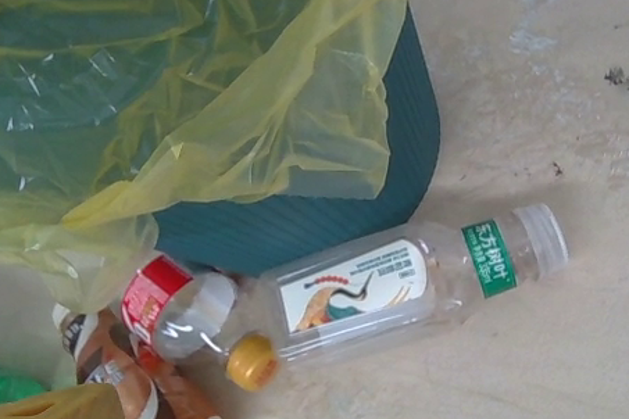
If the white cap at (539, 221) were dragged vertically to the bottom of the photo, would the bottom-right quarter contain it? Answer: Yes.
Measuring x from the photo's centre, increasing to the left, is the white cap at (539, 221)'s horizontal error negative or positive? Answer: Negative.
